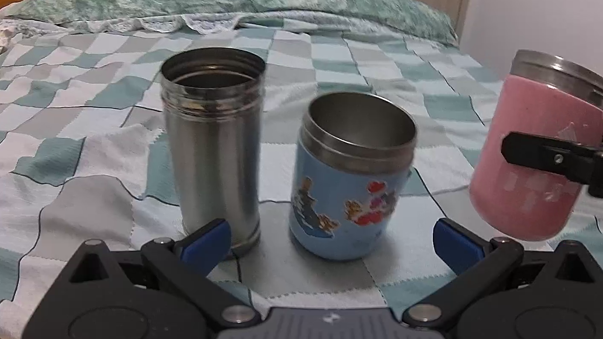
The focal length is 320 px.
Query: To correct an aim that landed on the tall steel cup at column 214, row 143 when the pink cup at column 533, row 113 was the target, which way in the image should it move, left or right? Format: JSON
Result: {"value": "right"}
Query: In this frame rotated by 180 degrees, is the pink cup at column 533, row 113 to the right or left of the blue cup at column 351, row 185? Format: JSON
Result: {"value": "left"}
Query: If someone named the wrong side of the blue cup at column 351, row 185 for the tall steel cup at column 214, row 143 from the camera's view, which side would the error say: left or right? Format: JSON
Result: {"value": "right"}
